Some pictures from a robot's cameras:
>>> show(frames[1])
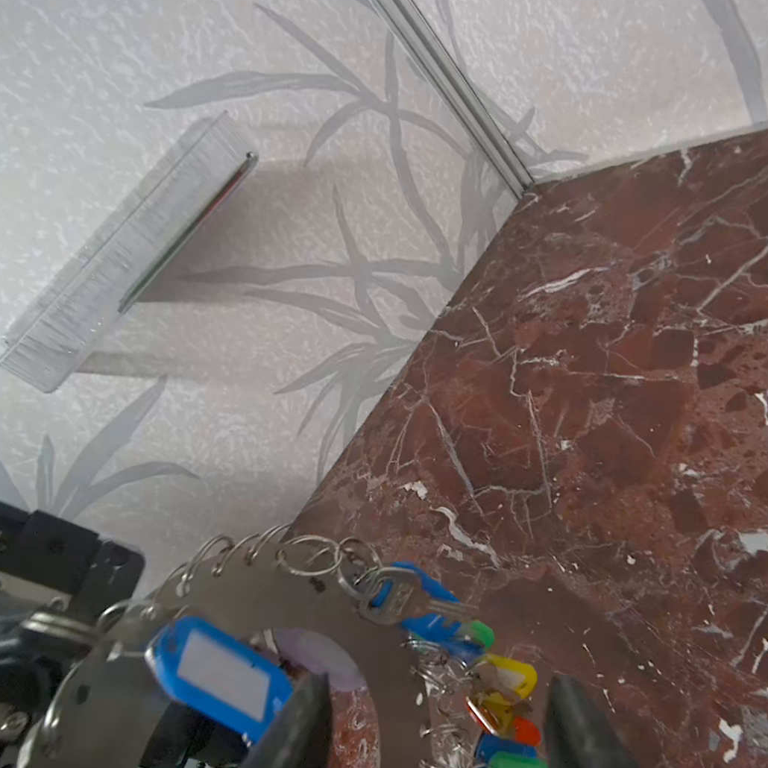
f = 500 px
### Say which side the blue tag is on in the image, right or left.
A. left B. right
A

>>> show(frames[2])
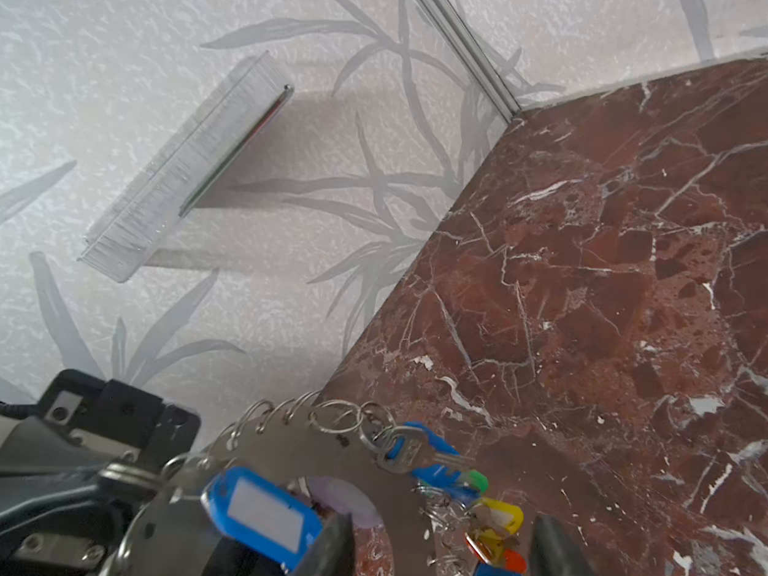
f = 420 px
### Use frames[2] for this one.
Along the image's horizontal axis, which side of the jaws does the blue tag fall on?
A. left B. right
A

